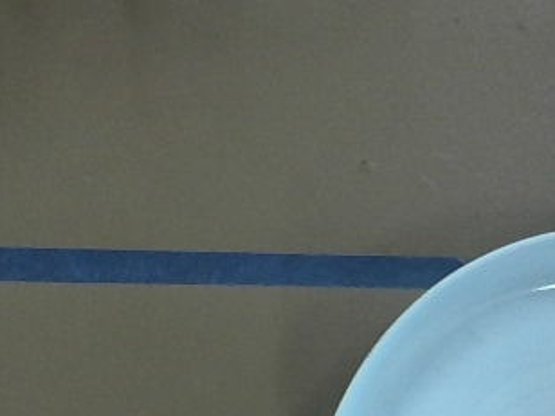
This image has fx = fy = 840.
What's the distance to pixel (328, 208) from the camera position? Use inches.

9.9

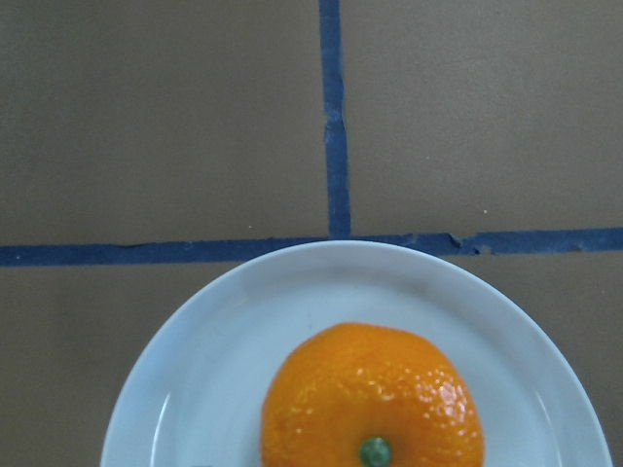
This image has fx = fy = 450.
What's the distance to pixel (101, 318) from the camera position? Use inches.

7.9

